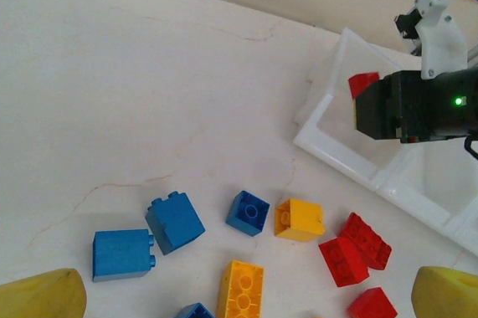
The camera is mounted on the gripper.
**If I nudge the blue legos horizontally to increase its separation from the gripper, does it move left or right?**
left

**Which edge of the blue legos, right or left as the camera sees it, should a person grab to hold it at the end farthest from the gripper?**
left

